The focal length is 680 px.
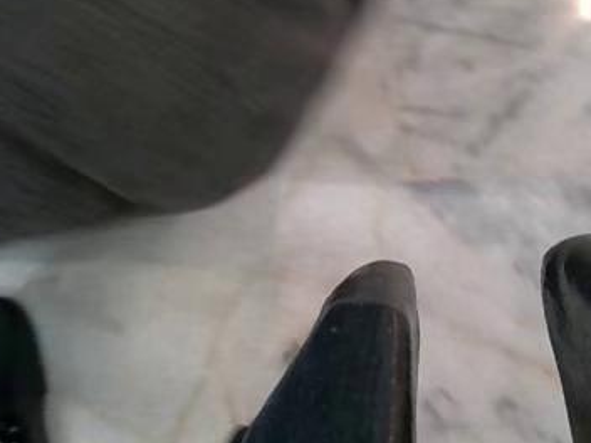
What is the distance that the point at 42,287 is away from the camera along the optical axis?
65.7 centimetres

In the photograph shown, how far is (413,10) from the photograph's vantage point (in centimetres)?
69.8

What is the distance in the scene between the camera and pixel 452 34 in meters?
0.70

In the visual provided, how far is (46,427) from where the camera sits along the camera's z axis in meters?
0.65

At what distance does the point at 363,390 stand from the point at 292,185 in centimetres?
61.5

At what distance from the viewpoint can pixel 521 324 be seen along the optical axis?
68.3 cm

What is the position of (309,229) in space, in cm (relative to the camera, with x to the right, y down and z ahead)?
(1.5, 0.8, 67.5)

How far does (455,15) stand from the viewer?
70.0 cm

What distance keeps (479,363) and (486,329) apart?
0.04 m

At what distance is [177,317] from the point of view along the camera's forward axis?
26.08 inches

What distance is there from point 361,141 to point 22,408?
404mm

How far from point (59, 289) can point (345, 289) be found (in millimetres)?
621

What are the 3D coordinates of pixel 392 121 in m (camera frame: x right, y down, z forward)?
(0.099, -0.102, 0.688)

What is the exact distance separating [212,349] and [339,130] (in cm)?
25.0

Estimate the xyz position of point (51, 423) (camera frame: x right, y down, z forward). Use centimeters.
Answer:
(-22.5, 18.8, 65.0)

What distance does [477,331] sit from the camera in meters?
0.68

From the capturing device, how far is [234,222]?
670mm
